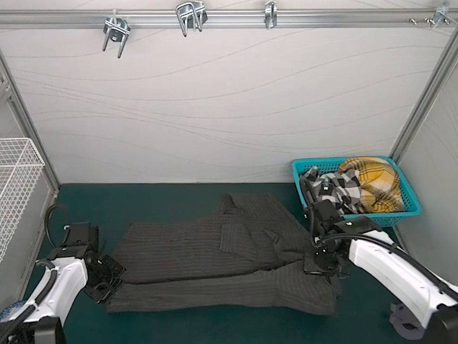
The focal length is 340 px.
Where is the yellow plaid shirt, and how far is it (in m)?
(381, 191), 1.101 m
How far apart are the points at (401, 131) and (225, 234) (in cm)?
66.9
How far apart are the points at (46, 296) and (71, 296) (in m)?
0.059
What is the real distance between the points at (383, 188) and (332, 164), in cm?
18.3
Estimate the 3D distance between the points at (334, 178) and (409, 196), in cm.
23.2
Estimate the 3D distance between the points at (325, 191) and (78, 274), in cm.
79.8
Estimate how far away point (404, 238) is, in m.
1.160
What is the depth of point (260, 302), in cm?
90.5
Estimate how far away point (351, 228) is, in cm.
62.5
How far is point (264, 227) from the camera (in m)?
1.120
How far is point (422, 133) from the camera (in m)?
1.080
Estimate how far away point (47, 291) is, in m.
0.515
